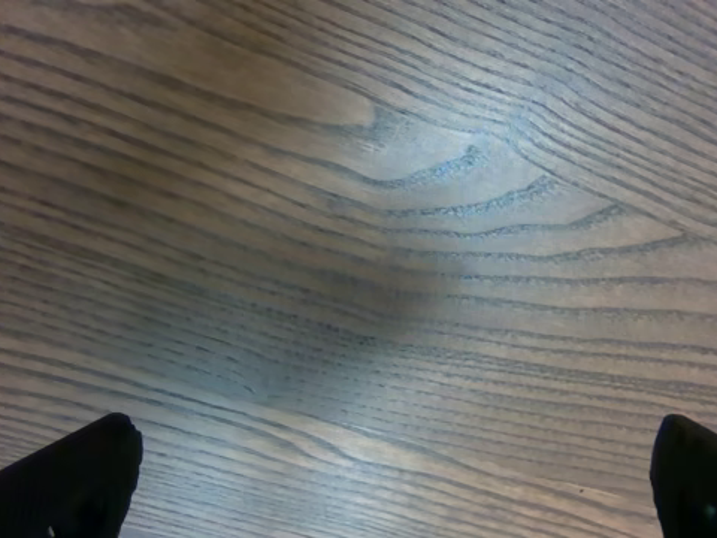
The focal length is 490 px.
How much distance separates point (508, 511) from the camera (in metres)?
0.216

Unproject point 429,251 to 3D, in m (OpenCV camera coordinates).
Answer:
(0.027, -0.007, 0.183)

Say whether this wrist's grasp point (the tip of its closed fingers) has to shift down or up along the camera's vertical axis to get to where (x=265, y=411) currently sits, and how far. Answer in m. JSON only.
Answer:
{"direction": "down", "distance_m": 0.023}

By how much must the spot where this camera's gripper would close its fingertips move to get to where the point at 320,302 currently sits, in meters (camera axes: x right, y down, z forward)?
(-0.019, -0.021, 0.091)

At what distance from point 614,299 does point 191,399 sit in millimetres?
174

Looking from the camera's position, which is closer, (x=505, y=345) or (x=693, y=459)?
(x=693, y=459)

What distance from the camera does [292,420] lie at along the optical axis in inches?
7.80

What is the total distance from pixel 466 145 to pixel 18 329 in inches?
6.93

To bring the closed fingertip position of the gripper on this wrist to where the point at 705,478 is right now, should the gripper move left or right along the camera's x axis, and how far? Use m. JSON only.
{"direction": "right", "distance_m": 0.050}

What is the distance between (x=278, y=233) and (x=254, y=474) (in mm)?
102

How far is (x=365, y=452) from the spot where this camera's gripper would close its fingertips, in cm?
11.7

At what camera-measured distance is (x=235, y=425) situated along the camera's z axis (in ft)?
0.648

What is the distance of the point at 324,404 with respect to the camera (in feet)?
0.647

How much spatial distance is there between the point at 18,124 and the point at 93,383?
9.5 cm

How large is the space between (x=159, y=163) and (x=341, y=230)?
2.62 inches

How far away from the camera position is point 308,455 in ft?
0.665

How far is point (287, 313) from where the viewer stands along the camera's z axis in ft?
0.612

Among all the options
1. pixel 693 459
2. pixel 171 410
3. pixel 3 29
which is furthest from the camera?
pixel 171 410

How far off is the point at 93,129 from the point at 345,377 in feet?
0.412

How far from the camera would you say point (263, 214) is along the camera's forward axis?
17.7 centimetres

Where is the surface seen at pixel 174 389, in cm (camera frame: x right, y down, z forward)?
(-7.1, 4.7, 19.2)

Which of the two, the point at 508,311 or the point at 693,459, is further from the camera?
the point at 508,311

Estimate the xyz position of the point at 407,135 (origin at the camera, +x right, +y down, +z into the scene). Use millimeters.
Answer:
(17, -48, 172)

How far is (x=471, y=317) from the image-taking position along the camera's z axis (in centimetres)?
19.1

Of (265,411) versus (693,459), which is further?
(265,411)

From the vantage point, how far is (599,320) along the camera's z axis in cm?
19.4

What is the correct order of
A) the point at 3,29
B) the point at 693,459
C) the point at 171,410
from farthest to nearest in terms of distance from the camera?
1. the point at 171,410
2. the point at 3,29
3. the point at 693,459
